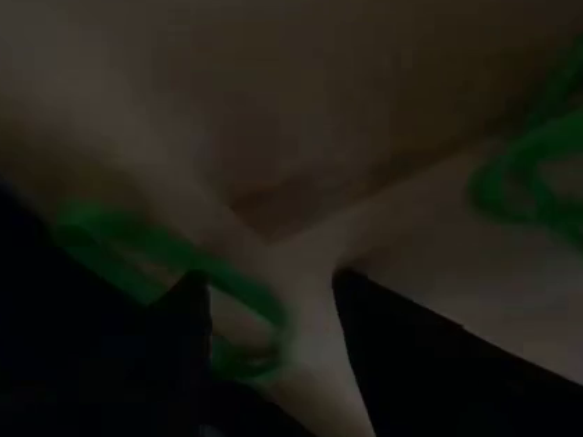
Measured from the camera, the closer of point (72, 210) and point (242, 31) is point (242, 31).
Measured from the camera, the closer of point (120, 215) and point (375, 121) is point (375, 121).
Point (175, 289) appears at a camera distance of 8.9 cm.
Measured in 3D, the distance from point (568, 206) to point (304, 168) is 4.5 cm.
Looking through the camera, point (568, 206) is about 8.2 cm away.
